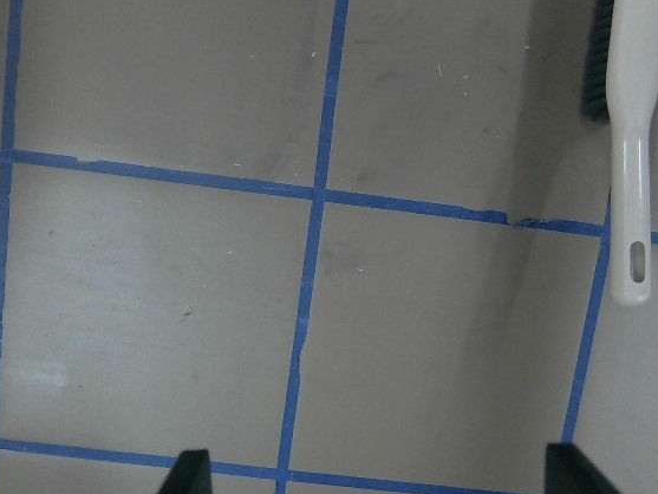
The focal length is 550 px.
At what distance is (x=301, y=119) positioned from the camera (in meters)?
0.43

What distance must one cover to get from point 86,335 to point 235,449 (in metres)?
0.16

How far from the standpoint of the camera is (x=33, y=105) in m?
0.42

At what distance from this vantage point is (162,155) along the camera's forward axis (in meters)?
0.43

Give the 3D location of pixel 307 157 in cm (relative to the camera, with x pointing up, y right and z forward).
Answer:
(7.0, -1.7, 43.4)

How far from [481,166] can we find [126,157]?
0.28 m

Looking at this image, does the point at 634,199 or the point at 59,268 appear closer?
the point at 634,199

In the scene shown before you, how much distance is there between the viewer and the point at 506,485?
0.47 metres

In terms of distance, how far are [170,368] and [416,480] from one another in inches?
9.08

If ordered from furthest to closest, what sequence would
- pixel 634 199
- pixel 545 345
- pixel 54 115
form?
pixel 545 345 → pixel 54 115 → pixel 634 199

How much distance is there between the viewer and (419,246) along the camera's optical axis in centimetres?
44.4

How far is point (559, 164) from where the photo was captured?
43.9 centimetres

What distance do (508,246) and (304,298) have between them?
17.2cm

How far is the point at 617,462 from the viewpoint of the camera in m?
0.47

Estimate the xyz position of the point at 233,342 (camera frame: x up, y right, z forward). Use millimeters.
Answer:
(-78, -79, 450)

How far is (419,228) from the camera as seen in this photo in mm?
443

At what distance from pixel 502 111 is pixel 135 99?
286mm

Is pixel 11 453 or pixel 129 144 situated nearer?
pixel 129 144

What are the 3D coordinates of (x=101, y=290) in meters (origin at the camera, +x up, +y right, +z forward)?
(-0.035, -0.184, 0.442)

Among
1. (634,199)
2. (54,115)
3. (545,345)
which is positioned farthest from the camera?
(545,345)

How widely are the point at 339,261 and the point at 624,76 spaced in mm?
243

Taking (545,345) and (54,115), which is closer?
(54,115)

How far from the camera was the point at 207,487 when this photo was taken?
0.14m
